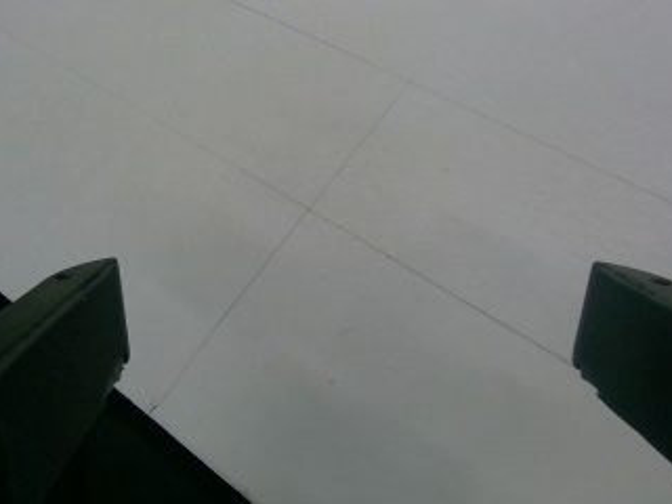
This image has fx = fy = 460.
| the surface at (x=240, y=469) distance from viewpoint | 17 cm. |
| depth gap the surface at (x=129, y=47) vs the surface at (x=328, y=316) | 6 cm. |
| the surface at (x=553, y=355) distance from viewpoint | 19 cm. |
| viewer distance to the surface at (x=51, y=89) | 24 cm. |
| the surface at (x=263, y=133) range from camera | 23 cm. |
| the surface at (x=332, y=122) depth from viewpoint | 23 cm. |
